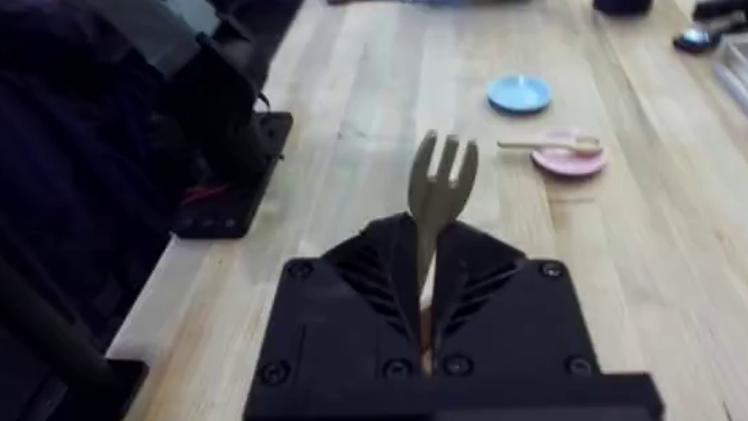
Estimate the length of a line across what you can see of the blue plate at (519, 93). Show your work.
True span ≈ 7.7 cm
Edges: (488, 94), (550, 94)
Span in the image = 550 - 488 = 62 px
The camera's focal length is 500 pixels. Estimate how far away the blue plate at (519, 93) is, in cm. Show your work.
Depth = focal length · true span / span in the image = 500 · 7.7 / 62 = 62.1 cm
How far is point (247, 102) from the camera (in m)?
0.45
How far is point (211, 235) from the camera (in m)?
0.47
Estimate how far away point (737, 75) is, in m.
0.63
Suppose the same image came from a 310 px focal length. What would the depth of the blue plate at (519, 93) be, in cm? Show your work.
Depth = focal length · true span / span in the image = 310 · 7.7 / 62 = 38.5 cm
